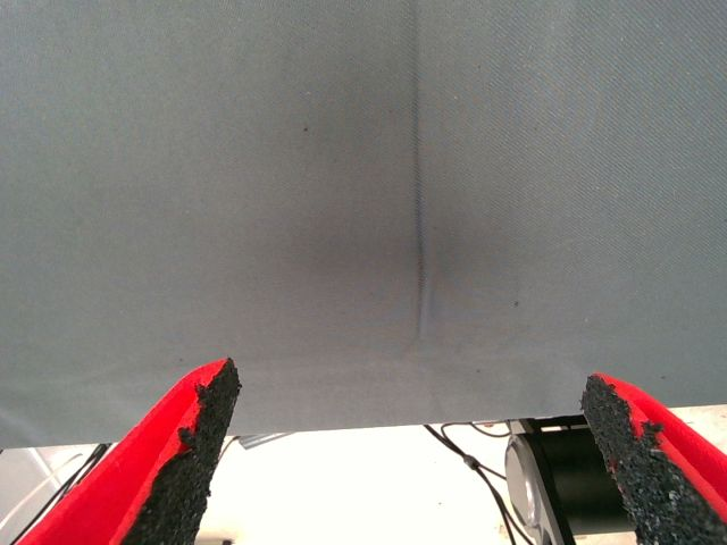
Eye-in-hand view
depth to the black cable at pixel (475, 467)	709 mm
